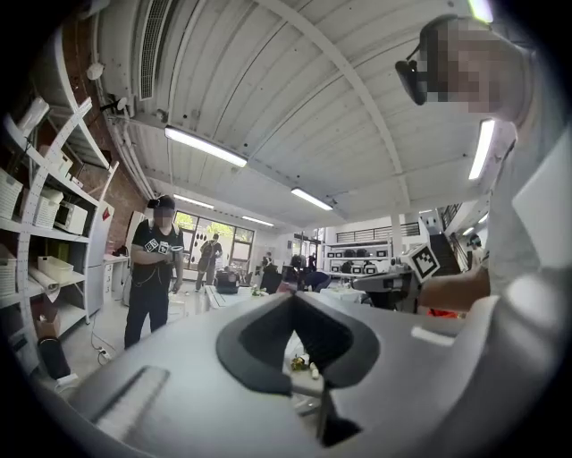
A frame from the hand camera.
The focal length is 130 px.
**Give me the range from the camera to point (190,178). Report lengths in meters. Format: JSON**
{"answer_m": 2.87}

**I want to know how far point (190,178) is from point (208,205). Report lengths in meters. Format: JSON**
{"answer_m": 1.03}

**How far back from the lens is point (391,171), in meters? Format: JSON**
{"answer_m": 2.05}

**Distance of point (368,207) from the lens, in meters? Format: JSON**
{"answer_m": 3.57}

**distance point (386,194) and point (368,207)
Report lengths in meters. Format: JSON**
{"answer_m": 0.80}

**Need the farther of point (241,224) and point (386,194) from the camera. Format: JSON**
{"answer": "point (241,224)"}

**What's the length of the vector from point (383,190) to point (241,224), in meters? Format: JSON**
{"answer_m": 4.88}

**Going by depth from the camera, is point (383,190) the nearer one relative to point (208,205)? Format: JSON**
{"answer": true}

